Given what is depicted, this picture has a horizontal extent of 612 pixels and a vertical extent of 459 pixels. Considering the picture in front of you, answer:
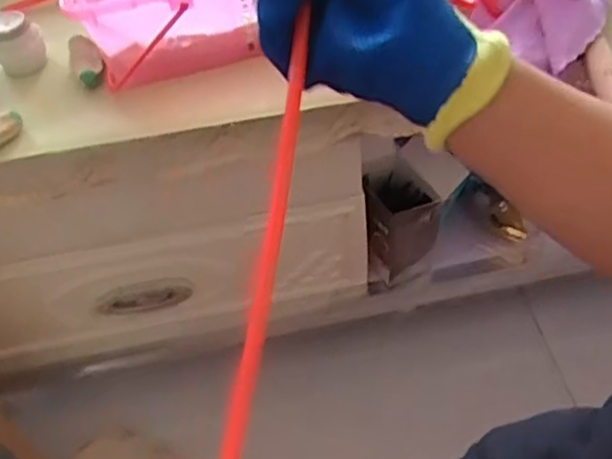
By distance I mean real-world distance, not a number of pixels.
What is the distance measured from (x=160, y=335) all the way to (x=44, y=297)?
157mm

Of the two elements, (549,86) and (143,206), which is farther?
(143,206)

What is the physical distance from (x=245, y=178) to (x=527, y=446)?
384 millimetres

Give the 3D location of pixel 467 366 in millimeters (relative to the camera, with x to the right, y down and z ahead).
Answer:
(255, 217, 1066)

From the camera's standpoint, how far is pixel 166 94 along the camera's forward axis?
65.6 cm

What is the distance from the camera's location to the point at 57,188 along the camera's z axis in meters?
0.691

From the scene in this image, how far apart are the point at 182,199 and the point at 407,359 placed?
483mm

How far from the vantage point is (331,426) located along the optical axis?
1.123 meters

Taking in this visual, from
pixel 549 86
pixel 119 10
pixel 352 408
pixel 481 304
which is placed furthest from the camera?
pixel 352 408

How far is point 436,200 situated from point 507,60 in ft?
1.571

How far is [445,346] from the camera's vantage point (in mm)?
1030

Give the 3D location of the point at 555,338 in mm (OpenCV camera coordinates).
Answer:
(390, 171, 1044)

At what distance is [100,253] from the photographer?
78.5 centimetres

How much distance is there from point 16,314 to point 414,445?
0.702m

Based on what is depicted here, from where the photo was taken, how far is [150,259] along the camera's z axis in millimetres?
806

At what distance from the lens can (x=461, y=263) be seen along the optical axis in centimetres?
91.4

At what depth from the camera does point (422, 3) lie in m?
0.376

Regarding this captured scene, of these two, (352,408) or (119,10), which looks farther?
(352,408)

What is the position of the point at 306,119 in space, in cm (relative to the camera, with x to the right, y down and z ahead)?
(0.0, -10.6, 65.4)

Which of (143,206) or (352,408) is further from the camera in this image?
(352,408)

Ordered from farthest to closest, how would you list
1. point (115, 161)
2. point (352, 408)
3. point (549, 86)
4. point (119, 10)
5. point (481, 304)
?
point (352, 408)
point (481, 304)
point (115, 161)
point (119, 10)
point (549, 86)

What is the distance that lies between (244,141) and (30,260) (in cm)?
30.0

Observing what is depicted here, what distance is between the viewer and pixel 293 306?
903 mm
